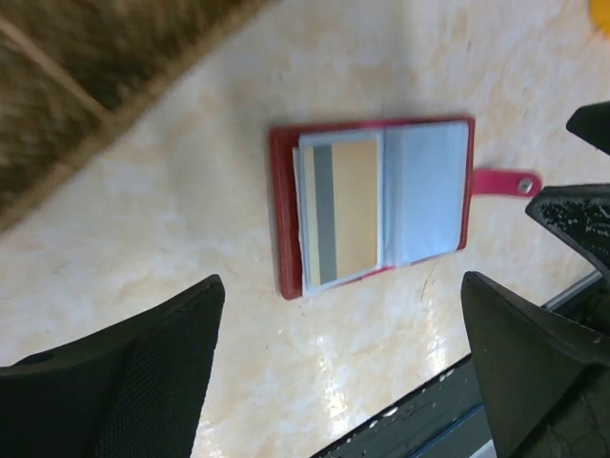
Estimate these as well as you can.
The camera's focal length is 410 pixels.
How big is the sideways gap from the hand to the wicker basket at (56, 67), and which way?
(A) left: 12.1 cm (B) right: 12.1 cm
A
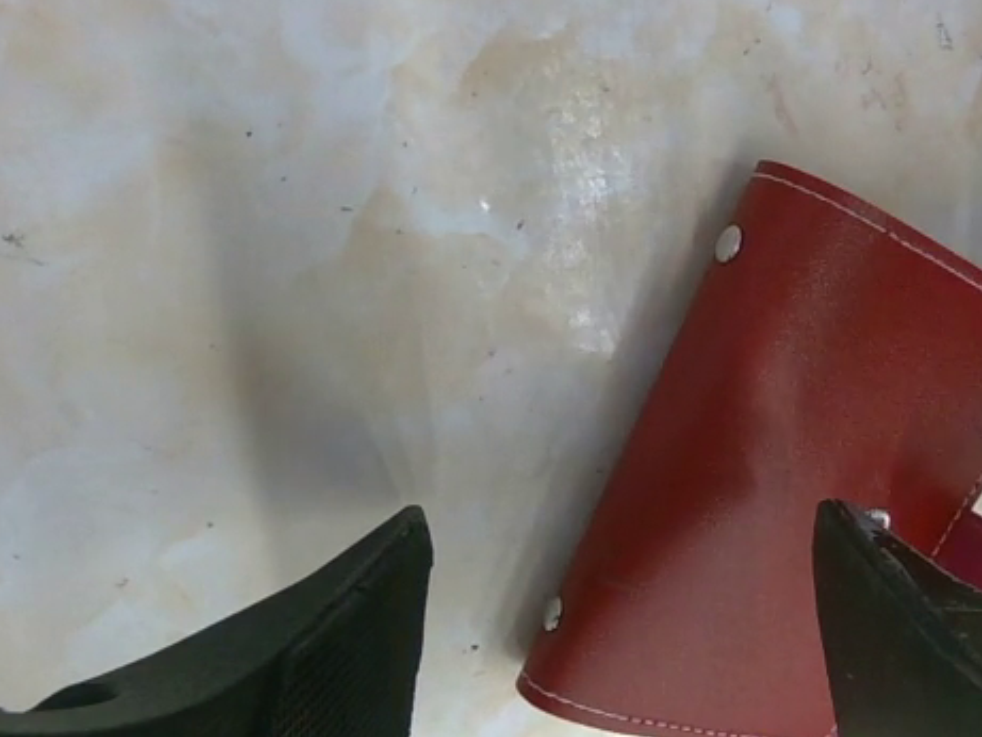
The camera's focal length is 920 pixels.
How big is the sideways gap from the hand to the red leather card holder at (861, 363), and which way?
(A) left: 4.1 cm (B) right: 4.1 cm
B
